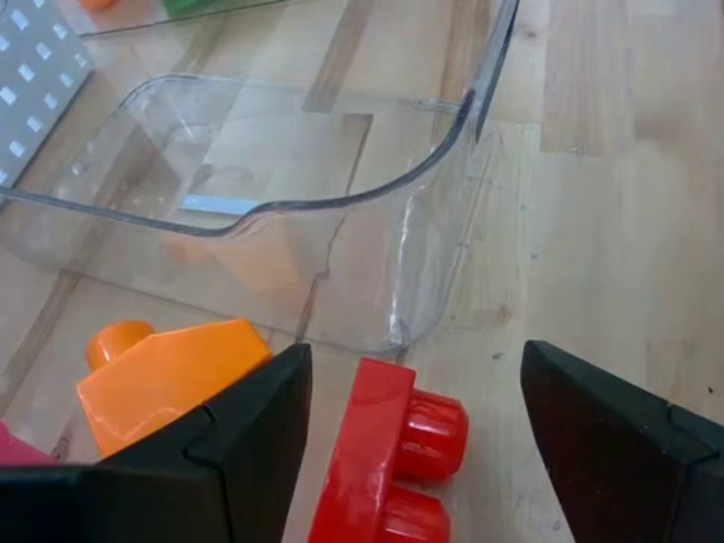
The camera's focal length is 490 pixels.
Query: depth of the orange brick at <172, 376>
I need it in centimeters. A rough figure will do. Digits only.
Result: 17
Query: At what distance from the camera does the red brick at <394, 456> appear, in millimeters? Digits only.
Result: 143
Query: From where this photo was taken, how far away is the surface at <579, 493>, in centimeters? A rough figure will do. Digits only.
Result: 8
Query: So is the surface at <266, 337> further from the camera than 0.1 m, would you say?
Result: Yes.
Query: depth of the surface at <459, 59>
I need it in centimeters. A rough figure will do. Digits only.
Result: 28
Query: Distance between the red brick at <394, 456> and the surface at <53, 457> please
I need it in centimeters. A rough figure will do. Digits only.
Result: 14
